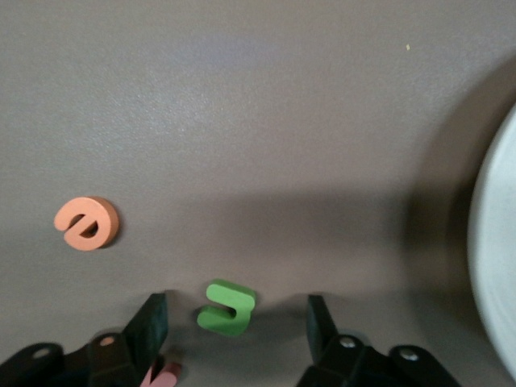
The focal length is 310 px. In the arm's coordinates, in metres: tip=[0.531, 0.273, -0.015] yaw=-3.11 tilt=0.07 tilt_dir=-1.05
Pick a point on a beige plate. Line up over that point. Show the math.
Beige plate: pixel (497, 266)
Spot straight below the gripper: (239, 308)
Offset right in the picture ≈ 0.115 m
Offset up in the picture ≈ 0.028 m
Picture right, in the arm's axes = (cos(yaw), sin(yaw)) = (cos(-3.11), sin(-3.11)) = (-1.000, -0.032)
Picture up, in the arm's axes = (-sin(yaw), cos(yaw)) = (0.032, -1.000)
Move = offset right · picture right + offset up · picture up = 0.115 · (-1.000, -0.032) + 0.028 · (0.032, -1.000) = (-0.114, -0.032) m
Goal = tip + move = (0.531, 0.273) + (-0.114, -0.032) = (0.417, 0.241) m
Distance to move = √((-0.114)² + (-0.032)²) = 0.118 m
Lined up before the move (within 0.02 m)? 0.118 ≥ 0.02, so no
